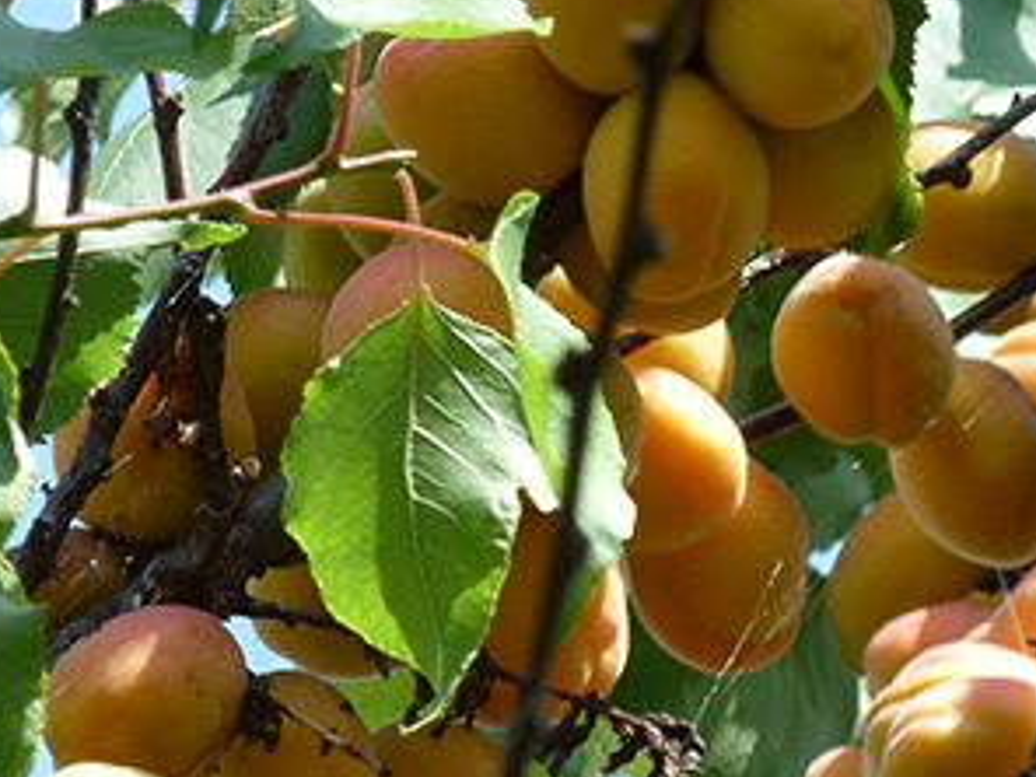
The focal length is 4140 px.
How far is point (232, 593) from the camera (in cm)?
85.6
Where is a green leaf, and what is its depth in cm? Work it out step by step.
Position in the image: (414, 484)
Endpoints: (421, 299), (435, 691)
Size in pixels = sqrt((435 - 421)^2 + (691 - 299)^2) = 392 px
True size ≈ 7.5 cm
Depth = focal length * true size / size in pixels = 4140 * 7.5 / 392 = 79.2 cm
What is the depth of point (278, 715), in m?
0.835
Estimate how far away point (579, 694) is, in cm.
86.5
